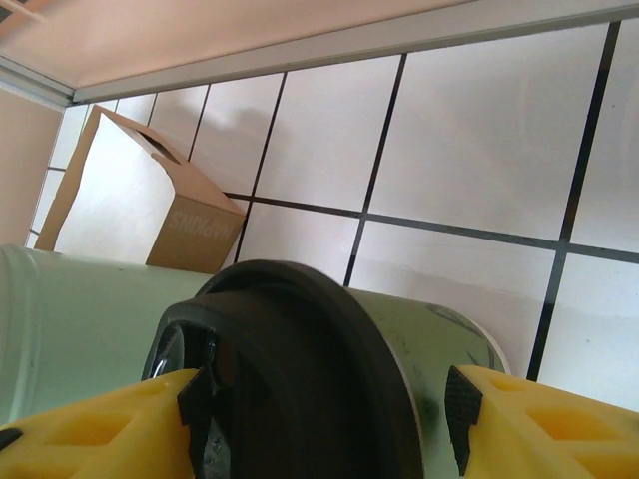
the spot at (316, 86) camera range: 0.269m
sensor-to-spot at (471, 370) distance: 0.086m
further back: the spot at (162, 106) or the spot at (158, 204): the spot at (162, 106)
